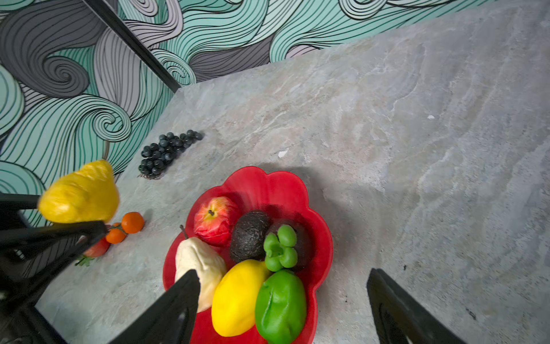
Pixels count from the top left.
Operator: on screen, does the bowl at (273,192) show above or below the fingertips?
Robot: Above.
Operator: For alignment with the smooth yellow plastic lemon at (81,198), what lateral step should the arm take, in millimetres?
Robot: Left 177 mm.
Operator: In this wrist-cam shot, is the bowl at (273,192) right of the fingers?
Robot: No.
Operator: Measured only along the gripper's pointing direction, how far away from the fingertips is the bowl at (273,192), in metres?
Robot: 0.198 m.
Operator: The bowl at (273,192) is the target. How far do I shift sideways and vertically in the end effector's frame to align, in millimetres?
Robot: Left 11 mm, down 82 mm.
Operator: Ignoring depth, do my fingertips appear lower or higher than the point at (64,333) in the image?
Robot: Higher.
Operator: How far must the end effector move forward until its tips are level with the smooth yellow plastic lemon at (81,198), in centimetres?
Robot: 8.2 cm.
